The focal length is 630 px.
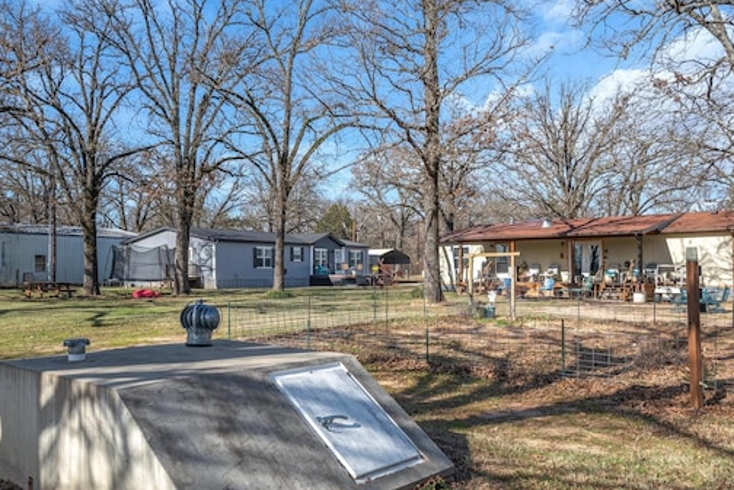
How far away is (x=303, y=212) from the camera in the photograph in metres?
60.9

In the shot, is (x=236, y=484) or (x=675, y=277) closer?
(x=236, y=484)

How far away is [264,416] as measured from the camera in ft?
13.8

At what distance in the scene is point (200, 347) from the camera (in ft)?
19.8

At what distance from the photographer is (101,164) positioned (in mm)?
27481

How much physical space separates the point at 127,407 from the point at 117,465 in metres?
0.39

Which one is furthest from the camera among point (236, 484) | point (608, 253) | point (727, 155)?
point (608, 253)

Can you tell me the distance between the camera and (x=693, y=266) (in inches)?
280

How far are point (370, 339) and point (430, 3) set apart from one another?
504 inches

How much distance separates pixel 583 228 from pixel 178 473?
965 inches

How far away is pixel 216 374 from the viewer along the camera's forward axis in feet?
14.3

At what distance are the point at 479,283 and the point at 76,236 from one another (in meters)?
25.7

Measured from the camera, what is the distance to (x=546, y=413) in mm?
7193

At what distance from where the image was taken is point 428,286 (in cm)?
2133

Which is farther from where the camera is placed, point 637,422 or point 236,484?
point 637,422

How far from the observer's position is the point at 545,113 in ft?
125

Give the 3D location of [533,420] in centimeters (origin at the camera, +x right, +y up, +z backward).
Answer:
(181, -191, -684)

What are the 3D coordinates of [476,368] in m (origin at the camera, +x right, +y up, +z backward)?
(1.64, -1.84, -9.42)

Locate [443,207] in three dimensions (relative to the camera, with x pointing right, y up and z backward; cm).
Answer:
(453, 219, -3779)

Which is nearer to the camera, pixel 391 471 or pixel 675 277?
pixel 391 471

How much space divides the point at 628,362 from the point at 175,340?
805 cm

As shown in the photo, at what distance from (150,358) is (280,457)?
75.6 inches

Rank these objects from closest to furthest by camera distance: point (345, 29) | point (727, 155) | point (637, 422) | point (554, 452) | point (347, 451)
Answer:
point (347, 451) < point (554, 452) < point (637, 422) < point (727, 155) < point (345, 29)
